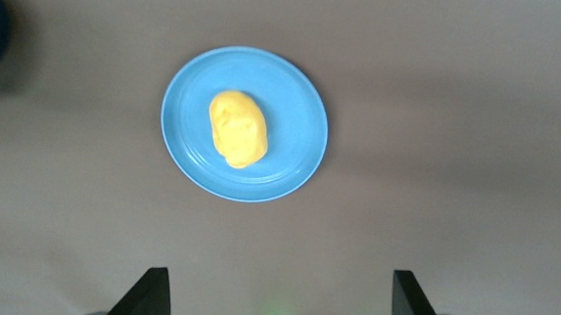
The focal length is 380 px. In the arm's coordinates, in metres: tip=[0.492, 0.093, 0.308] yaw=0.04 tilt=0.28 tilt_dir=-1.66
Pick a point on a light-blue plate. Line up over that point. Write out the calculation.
Light-blue plate: pixel (286, 97)
Spot straight below the gripper: (306, 93)
Offset right in the image ~ -0.024 m
Offset up in the image ~ -0.006 m
Image right, in the arm's axes = (cos(yaw), sin(yaw)) = (cos(0.04), sin(0.04)) = (0.999, 0.040)
Image up, in the arm's axes = (-sin(yaw), cos(yaw)) = (-0.040, 0.999)
Move = offset right * image right + offset up * image up = -0.024 * (0.999, 0.040) + (-0.006) * (-0.040, 0.999) = (-0.024, -0.007) m
Goal = tip + move = (0.492, 0.093) + (-0.024, -0.007) = (0.468, 0.086) m
Distance to move = sqrt((-0.024)**2 + (-0.007)**2) = 0.025 m
Already lined up (within 0.02 m)? 0.025 >= 0.02, so no
